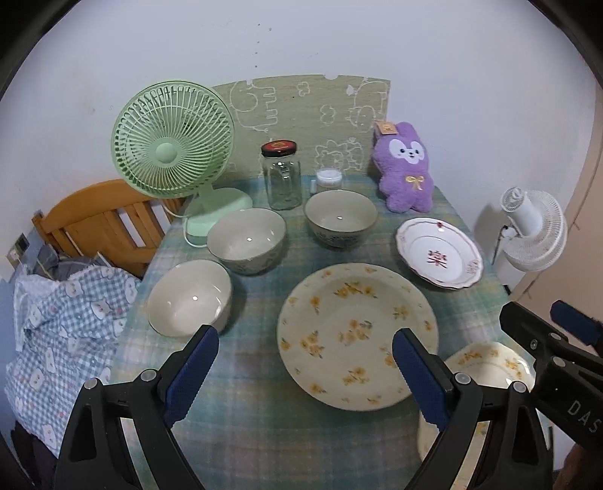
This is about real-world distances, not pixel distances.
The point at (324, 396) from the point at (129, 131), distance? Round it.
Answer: 0.45 metres.
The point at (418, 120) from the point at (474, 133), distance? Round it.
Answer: 0.20 metres.
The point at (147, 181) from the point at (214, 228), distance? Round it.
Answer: 0.15 metres.
